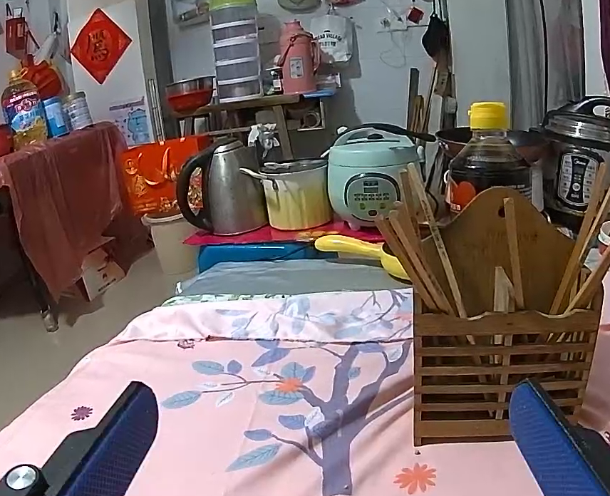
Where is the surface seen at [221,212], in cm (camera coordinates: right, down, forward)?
(-19.9, -8.6, 103.8)

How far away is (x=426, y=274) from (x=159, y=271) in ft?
6.58

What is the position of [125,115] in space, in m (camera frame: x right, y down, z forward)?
(-1.005, -0.741, 2.227)

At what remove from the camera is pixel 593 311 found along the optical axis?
0.27 m

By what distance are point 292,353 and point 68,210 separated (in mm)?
1531

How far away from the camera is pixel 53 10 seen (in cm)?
230.2

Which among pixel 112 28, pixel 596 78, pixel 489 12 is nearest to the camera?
pixel 596 78

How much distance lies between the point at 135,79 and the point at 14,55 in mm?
1027

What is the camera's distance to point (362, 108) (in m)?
2.36

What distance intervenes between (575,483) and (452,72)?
2306 mm

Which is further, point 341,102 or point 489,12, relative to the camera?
point 341,102

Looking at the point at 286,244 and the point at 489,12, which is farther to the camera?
the point at 489,12

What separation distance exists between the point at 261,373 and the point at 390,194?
54.9 cm

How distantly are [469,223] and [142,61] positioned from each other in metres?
2.26

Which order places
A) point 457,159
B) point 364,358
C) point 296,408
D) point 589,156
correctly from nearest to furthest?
1. point 457,159
2. point 296,408
3. point 364,358
4. point 589,156

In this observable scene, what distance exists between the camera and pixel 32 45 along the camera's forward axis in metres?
2.30

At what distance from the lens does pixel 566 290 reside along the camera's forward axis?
0.30 m

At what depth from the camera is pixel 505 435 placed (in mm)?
310

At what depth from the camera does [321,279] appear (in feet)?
2.46

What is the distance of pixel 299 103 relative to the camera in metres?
2.09

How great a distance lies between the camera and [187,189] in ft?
3.39

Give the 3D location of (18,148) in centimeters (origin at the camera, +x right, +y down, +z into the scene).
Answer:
(-111.6, -39.1, 141.1)

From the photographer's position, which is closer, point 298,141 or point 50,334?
point 50,334
